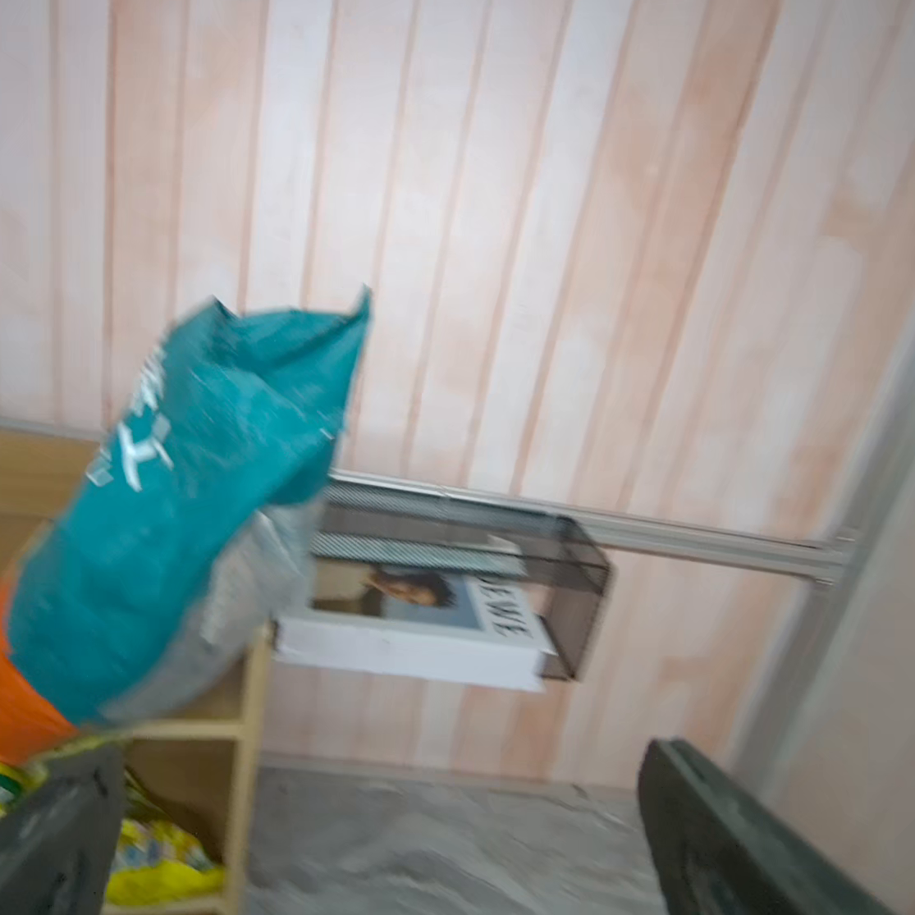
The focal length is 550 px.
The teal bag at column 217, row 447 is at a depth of 20.4cm.
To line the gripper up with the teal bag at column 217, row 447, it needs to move 6.1cm to the left.
